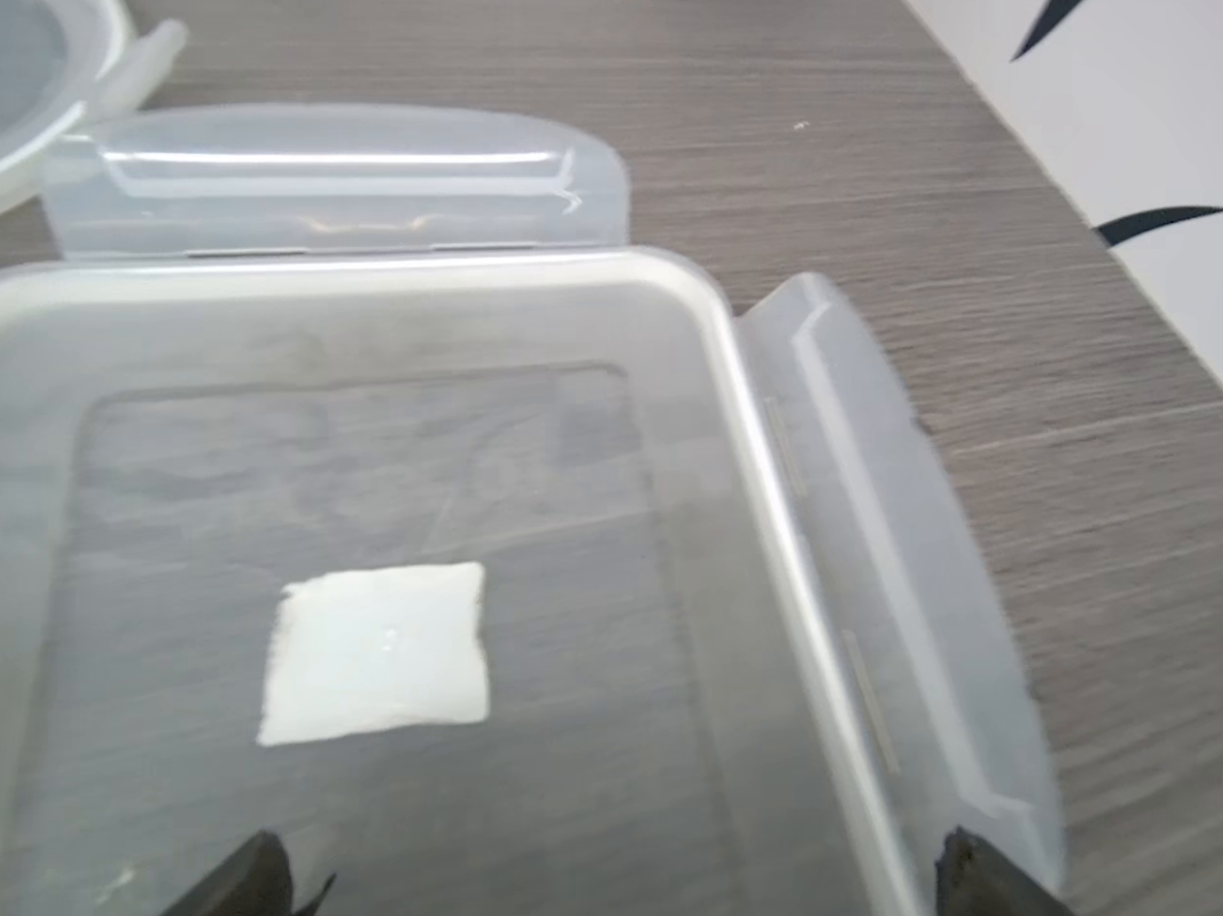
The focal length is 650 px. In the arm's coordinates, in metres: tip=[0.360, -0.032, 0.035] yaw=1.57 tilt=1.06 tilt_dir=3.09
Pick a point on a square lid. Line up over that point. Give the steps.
Square lid: pixel (361, 530)
Where the gripper would land: (637, 880)
Gap right in the picture ≈ -0.060 m
Gap up in the picture ≈ 0.058 m
Picture right, in the arm's axes = (cos(yaw), sin(yaw)) = (cos(1.57), sin(1.57)) = (0.001, 1.000)
Picture up, in the arm's axes = (-sin(yaw), cos(yaw)) = (-1.000, 0.001)
Move = gap right × picture right + gap up × picture up = -0.060 × (0.001, 1.000) + 0.058 × (-1.000, 0.001) = (-0.058, -0.060) m
Target = tip + move = (0.360, -0.032) + (-0.058, -0.060) = (0.302, -0.092) m
Distance to move = √((-0.058)² + (-0.060)²) = 0.083 m
Lined up to begin with (within 0.02 m)? 0.083 ≥ 0.02, so no
